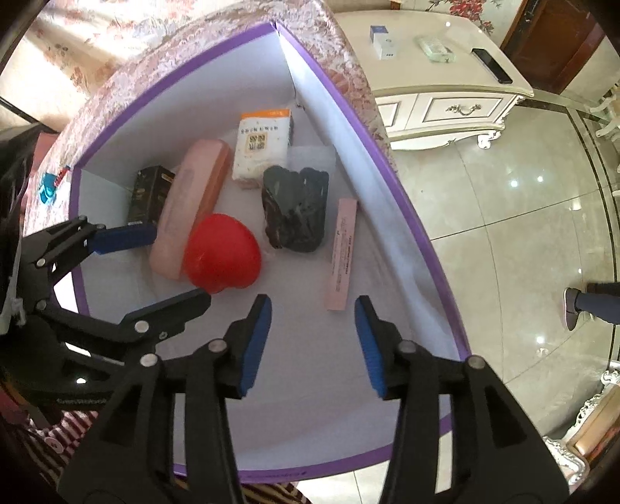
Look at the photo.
Measured in 3D, the distance from the surface at column 409, row 112 to the surface at column 449, row 145 is 45 centimeters.
Between the surface at column 367, row 149 and the surface at column 278, row 312, the more distant from the lens is the surface at column 278, row 312.
The Euclidean distance from the surface at column 391, row 186 to the surface at column 278, row 312 measures 15 centimeters.
The distance between the camera and the surface at column 391, row 186 comes out to 11 centimeters.
Between the surface at column 285, row 179 and the surface at column 449, row 145, the lens is nearest to the surface at column 285, row 179.
By my estimate, the surface at column 409, row 112 is 60 centimeters from the camera.
